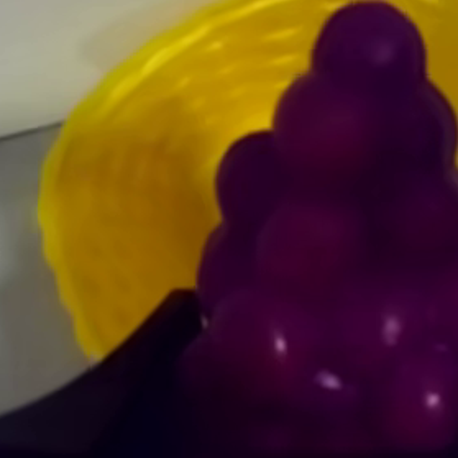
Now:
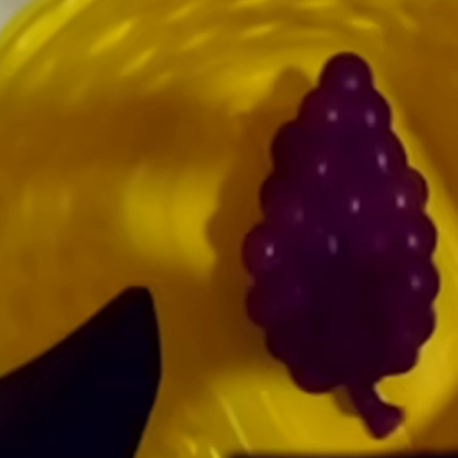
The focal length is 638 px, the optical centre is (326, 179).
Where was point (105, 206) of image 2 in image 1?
[163, 217]
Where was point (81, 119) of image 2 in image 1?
[149, 148]
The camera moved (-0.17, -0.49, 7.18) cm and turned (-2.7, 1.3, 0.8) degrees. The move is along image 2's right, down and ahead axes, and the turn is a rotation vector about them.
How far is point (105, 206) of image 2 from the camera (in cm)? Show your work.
In image 1: (163, 217)
Lens distortion: too large to triangulate
Estimated depth ≈ 24.9 cm
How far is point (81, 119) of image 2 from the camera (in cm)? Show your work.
In image 1: (149, 148)
Lens distortion: too large to triangulate
Estimated depth ≈ 21.8 cm
